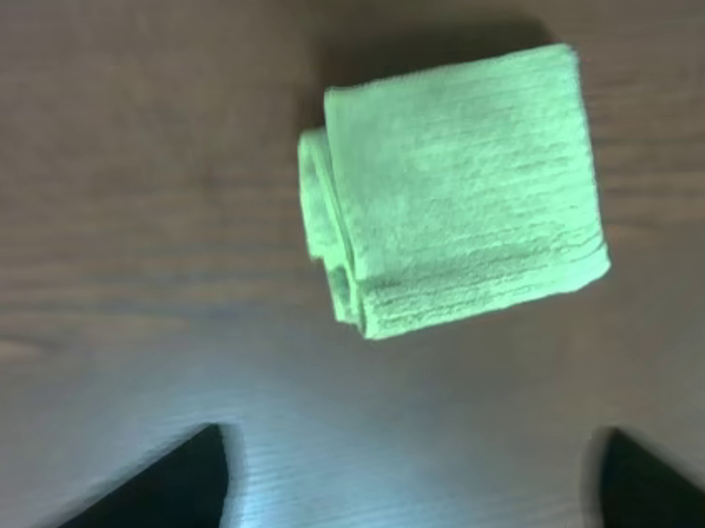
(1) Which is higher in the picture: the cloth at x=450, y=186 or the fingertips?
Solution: the cloth at x=450, y=186
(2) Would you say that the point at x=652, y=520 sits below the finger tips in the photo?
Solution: yes
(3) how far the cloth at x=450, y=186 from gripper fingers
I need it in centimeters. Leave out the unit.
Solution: 18.5
